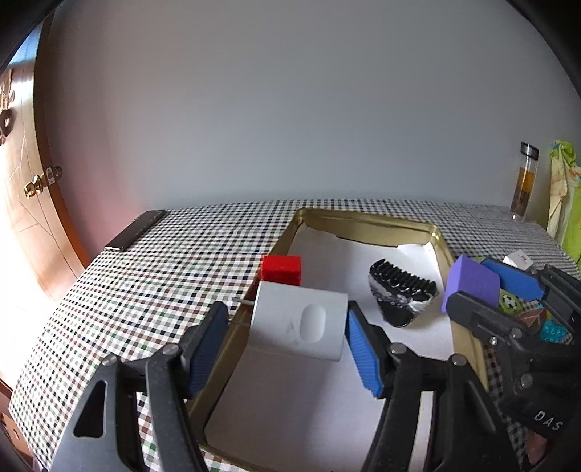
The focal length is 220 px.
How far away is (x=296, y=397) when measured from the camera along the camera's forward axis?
0.453 feet

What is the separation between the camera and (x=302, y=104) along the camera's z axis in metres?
0.353

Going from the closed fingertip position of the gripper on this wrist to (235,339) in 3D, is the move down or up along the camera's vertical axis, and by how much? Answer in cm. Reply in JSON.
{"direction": "down", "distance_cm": 3.6}

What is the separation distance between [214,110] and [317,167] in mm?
244

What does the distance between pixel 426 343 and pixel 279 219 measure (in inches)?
11.72

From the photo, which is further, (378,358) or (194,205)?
(194,205)

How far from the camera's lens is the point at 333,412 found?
12.5cm

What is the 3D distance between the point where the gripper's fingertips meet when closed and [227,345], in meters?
0.059

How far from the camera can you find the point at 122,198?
495mm

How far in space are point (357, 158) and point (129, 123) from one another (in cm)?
53.6

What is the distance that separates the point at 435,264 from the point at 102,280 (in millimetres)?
488

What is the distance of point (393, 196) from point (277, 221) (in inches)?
10.38

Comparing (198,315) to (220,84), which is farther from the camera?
(220,84)

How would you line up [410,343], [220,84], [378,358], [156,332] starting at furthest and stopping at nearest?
[220,84] → [156,332] → [410,343] → [378,358]

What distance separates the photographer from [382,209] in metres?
0.394

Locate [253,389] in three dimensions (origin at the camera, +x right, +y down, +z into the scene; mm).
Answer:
(-23, 108, 145)

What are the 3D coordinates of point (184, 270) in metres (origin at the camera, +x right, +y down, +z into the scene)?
(-0.138, 0.030, 0.284)

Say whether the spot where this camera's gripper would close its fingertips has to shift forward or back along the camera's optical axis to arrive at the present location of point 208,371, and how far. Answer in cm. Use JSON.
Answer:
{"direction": "back", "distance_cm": 5.3}

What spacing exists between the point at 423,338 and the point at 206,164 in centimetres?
48.4

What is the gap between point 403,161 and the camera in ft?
1.278

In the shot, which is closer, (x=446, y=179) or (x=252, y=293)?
(x=252, y=293)

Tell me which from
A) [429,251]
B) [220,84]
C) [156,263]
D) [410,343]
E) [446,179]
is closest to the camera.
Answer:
[410,343]

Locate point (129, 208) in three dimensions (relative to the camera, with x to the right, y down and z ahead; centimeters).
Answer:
(-44.0, -11.1, 51.2)

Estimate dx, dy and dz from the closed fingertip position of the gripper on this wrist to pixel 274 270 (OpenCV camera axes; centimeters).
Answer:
(-0.7, -1.8, 3.7)

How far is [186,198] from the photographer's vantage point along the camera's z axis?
0.486 m

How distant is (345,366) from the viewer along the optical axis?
0.513ft

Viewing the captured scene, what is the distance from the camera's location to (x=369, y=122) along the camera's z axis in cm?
35.6
